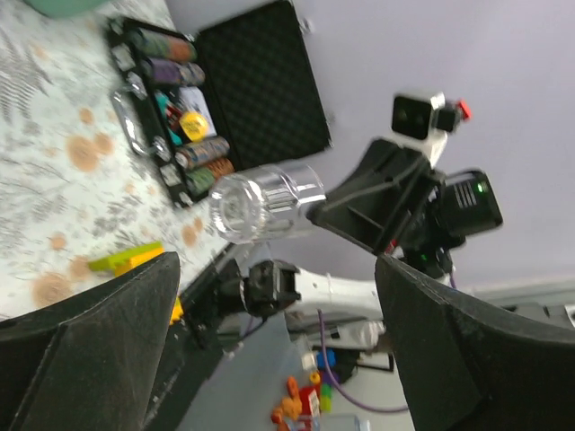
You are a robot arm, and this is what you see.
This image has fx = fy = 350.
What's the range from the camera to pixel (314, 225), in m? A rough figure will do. 0.28 metres
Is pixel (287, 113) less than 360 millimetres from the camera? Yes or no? no
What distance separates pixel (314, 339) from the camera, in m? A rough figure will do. 0.98 metres
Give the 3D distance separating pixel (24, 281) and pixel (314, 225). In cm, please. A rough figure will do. 28 centimetres
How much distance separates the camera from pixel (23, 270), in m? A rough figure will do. 0.33 metres
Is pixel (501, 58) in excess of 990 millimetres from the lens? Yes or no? no
